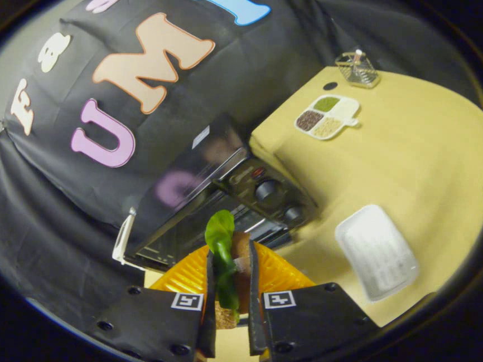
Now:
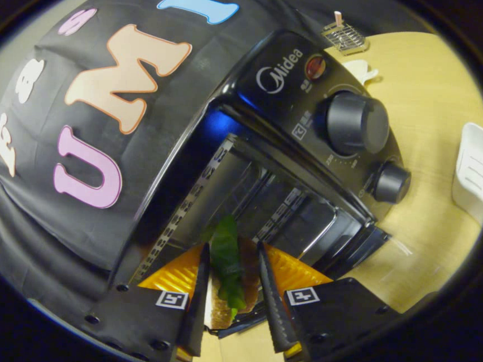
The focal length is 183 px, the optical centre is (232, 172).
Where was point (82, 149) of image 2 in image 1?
[104, 119]
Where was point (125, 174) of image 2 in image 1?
[138, 142]
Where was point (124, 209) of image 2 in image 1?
[131, 170]
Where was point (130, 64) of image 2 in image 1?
[156, 53]
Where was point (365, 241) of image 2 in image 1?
[281, 236]
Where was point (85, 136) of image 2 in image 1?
[107, 108]
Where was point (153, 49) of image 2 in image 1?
[179, 42]
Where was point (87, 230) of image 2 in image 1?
[94, 187]
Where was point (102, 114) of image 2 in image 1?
[126, 94]
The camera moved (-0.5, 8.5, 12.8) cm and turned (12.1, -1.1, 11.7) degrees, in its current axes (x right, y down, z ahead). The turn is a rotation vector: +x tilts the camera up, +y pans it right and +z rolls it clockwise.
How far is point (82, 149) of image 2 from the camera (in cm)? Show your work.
Same point in image 1: (104, 119)
Lens distortion: too large to triangulate
Depth by eye ≈ 47.8 cm
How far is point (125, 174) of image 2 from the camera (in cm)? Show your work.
Same point in image 1: (138, 142)
Lens distortion: too large to triangulate
Depth by eye ≈ 55.3 cm
